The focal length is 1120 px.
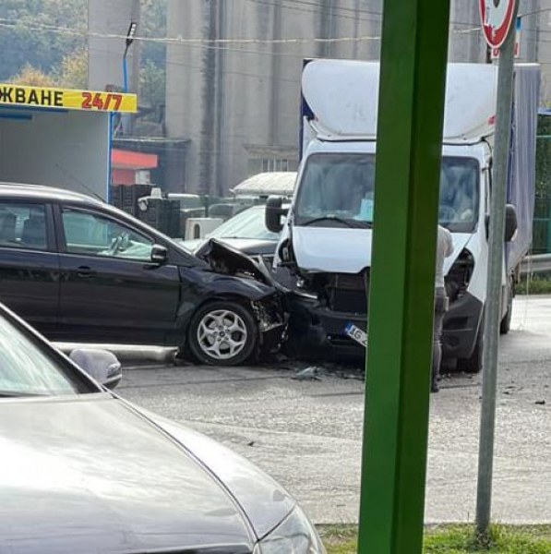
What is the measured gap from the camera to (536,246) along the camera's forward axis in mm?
26297

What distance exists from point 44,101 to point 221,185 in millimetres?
50372

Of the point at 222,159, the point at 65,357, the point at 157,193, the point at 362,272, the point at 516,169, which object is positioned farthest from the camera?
the point at 222,159

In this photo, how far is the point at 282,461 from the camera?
24.4 feet

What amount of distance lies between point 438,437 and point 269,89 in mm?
61643

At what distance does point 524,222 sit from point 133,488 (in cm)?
1193

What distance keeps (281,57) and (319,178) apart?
5762 centimetres

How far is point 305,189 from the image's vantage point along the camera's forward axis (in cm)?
1200

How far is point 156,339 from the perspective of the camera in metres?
11.3

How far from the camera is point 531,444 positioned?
8.36 m

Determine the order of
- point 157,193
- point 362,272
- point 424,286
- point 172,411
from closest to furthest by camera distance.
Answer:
point 424,286 < point 172,411 < point 362,272 < point 157,193

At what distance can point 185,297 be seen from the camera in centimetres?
1126

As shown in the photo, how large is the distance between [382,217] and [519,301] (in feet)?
60.1

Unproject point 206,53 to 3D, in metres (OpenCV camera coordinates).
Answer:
(-4.26, -13.77, 68.81)

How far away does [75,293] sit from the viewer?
11.0 m

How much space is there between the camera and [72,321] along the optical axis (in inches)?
434

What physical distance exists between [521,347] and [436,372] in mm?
3652

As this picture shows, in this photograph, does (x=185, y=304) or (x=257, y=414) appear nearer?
(x=257, y=414)

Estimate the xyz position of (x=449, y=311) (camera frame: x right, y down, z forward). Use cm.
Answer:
(171, 34, 1102)

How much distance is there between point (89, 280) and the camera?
36.2 feet

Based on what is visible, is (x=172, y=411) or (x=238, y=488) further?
(x=172, y=411)

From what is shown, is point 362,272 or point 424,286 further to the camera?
point 362,272

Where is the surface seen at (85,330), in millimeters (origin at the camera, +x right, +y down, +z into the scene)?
(-1887, 527, 11102)
